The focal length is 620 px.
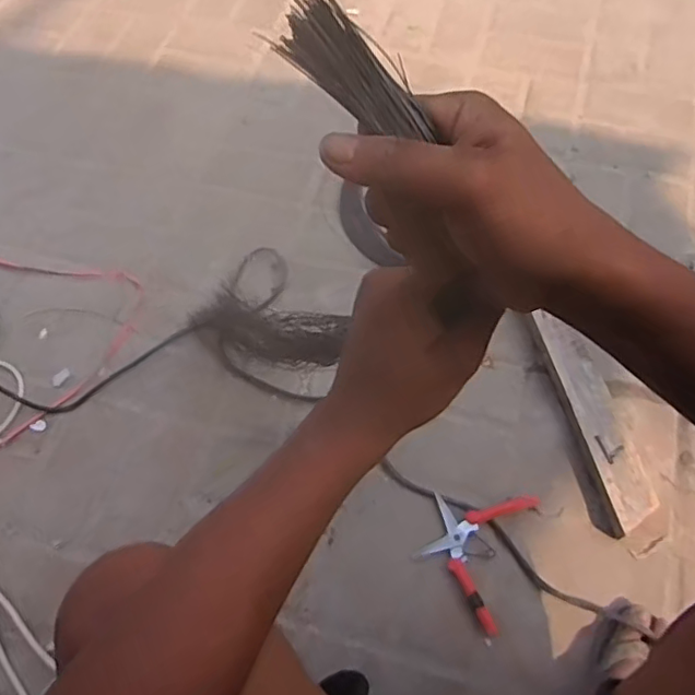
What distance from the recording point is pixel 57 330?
1.008 metres

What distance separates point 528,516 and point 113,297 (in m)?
0.732

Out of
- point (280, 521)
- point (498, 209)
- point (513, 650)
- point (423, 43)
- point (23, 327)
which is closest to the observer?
point (498, 209)

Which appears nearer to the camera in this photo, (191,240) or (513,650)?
(513,650)

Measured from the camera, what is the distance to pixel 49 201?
112.3 centimetres

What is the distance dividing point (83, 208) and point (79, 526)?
565 mm

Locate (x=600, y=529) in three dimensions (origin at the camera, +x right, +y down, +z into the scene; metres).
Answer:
(0.335, 0.241, 0.820)

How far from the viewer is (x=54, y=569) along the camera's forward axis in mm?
824

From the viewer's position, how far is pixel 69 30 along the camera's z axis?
4.482 ft

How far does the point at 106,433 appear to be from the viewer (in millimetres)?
928

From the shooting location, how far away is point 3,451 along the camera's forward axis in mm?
904

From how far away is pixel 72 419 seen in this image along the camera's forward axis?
93.6cm

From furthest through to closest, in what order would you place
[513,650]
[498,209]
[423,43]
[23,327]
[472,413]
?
1. [423,43]
2. [23,327]
3. [472,413]
4. [513,650]
5. [498,209]

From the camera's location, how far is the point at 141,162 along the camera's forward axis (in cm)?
113.9

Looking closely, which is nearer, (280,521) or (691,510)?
(280,521)

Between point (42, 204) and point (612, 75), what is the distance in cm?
113.0

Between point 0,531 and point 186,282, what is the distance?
459 millimetres

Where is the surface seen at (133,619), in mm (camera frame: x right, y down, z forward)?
(-112, 143, 325)

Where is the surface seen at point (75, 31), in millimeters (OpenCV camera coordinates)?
(-598, -696, 1363)

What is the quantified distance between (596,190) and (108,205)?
864mm

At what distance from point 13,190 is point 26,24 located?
1.661 ft

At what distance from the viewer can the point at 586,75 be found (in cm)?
124.7

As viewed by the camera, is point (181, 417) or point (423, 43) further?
point (423, 43)
